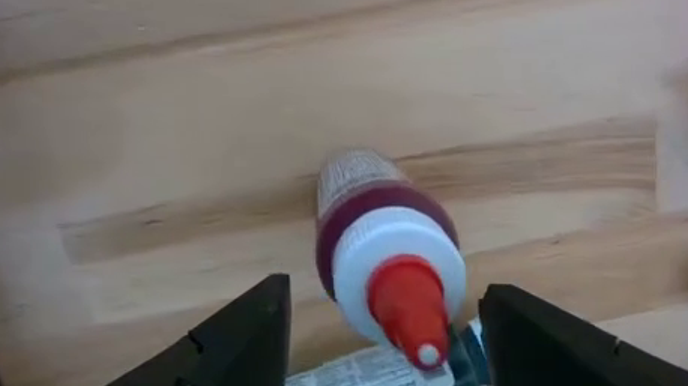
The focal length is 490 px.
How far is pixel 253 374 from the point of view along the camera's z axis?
0.241 feet

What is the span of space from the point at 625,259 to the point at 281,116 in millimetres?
153

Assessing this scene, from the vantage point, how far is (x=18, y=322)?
19.2 centimetres

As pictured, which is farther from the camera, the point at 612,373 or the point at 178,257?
the point at 178,257

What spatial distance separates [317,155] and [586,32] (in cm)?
11.0

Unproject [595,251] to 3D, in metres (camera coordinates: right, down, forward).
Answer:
(0.104, 0.024, 0.200)

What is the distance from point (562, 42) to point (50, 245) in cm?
20.9

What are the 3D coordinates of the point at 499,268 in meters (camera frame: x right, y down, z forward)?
(0.064, 0.031, 0.198)

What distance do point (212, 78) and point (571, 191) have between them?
14.5 cm

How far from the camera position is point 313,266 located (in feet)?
0.636

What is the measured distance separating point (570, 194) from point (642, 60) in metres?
0.056

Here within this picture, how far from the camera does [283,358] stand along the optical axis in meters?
0.094

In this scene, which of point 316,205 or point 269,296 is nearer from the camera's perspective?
point 269,296

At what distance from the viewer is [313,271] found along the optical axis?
0.638 feet

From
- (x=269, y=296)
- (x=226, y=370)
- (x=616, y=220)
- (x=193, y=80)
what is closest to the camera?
(x=226, y=370)

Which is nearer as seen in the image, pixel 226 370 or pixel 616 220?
pixel 226 370

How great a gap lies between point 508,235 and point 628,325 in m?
0.071

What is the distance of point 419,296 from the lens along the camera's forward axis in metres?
0.084

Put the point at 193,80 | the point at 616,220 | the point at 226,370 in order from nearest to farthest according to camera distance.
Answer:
the point at 226,370 < the point at 193,80 < the point at 616,220

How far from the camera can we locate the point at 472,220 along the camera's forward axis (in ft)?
0.635

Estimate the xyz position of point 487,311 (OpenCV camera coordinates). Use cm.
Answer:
(3.0, 2.5, 10.1)

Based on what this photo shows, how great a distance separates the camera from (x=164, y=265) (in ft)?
0.625

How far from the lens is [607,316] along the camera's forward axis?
0.206 m
